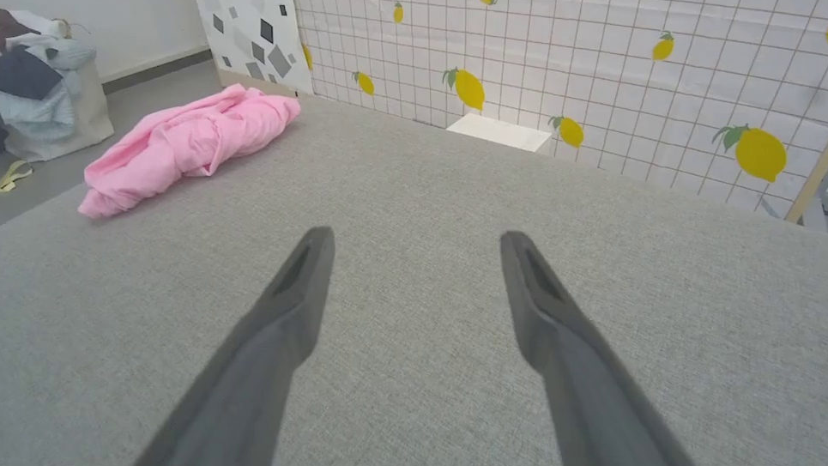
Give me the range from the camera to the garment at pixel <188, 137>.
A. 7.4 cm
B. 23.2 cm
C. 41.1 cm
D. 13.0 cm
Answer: C.
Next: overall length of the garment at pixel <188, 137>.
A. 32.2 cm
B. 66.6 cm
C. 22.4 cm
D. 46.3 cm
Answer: C.
